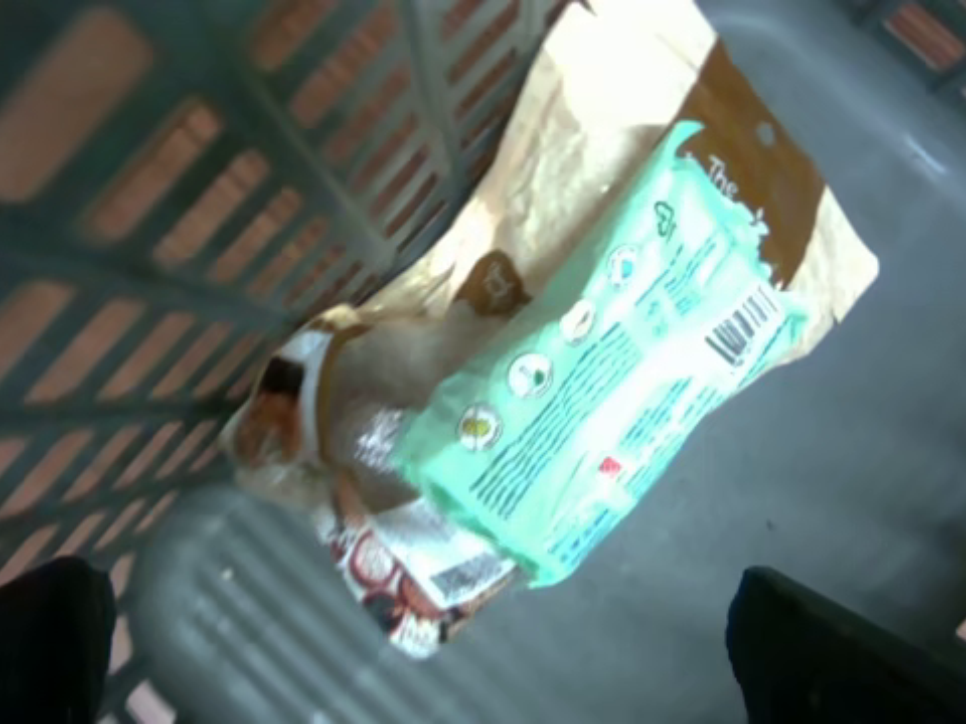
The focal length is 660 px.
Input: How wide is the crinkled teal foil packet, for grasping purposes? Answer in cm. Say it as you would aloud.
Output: Six centimetres
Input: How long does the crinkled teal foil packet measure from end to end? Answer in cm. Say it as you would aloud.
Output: Thirteen centimetres
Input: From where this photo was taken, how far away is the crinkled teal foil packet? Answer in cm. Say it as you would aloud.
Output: Eighteen centimetres
